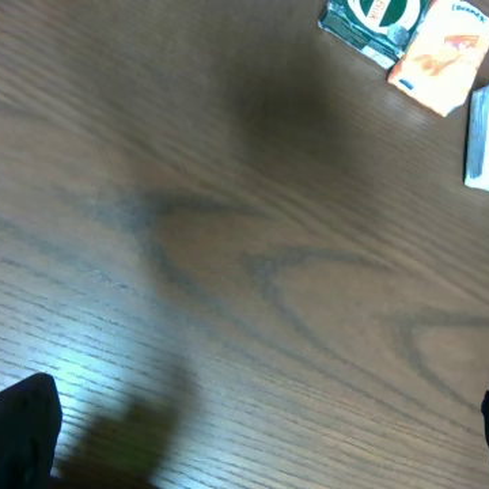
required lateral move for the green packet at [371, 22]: Right.
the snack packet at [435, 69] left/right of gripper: Right.
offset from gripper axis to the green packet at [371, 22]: Right: 69 mm, up: 77 mm.
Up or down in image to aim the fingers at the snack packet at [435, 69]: Up.
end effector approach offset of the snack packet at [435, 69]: 253 mm.
